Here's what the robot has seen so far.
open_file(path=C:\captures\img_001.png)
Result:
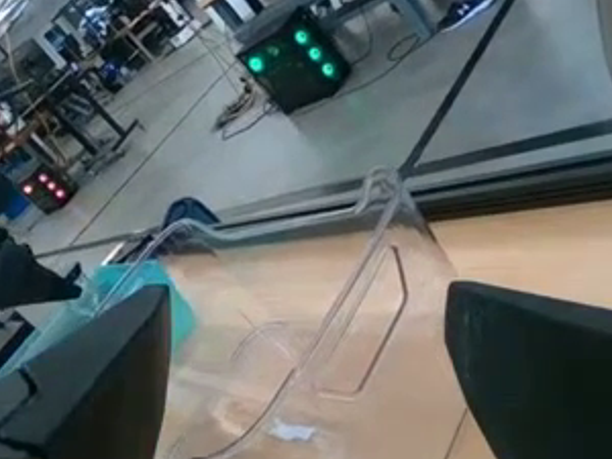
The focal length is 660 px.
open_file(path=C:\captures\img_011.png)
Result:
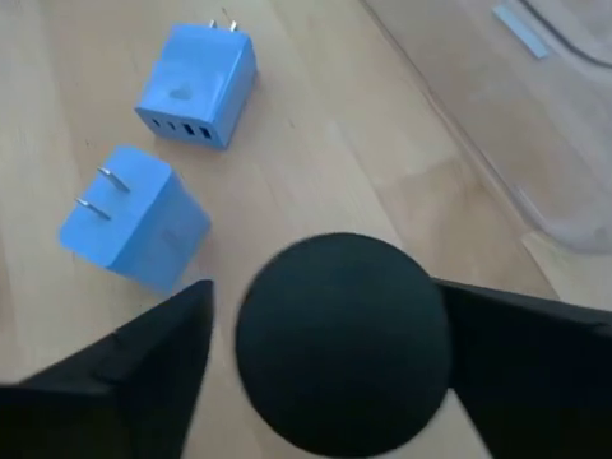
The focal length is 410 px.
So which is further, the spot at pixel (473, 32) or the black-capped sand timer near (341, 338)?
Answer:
the spot at pixel (473, 32)
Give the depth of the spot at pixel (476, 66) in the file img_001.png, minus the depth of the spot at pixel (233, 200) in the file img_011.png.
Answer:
2.58 meters
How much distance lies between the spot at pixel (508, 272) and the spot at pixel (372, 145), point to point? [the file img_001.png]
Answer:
about 2.52 meters
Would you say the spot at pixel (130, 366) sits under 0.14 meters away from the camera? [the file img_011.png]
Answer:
yes
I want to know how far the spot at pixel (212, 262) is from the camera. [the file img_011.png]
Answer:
about 0.20 meters
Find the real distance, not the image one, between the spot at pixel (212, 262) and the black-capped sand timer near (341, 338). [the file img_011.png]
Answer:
about 0.14 meters
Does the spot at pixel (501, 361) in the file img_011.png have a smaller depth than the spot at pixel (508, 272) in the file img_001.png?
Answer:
yes
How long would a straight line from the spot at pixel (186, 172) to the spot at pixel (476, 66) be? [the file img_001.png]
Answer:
about 2.33 meters
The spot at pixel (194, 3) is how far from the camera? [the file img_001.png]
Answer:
about 4.17 meters
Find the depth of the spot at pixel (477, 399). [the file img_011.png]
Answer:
about 0.08 meters
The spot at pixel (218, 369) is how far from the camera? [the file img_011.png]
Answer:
about 0.18 meters
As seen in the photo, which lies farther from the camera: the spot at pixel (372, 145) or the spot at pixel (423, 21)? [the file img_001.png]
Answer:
the spot at pixel (423, 21)
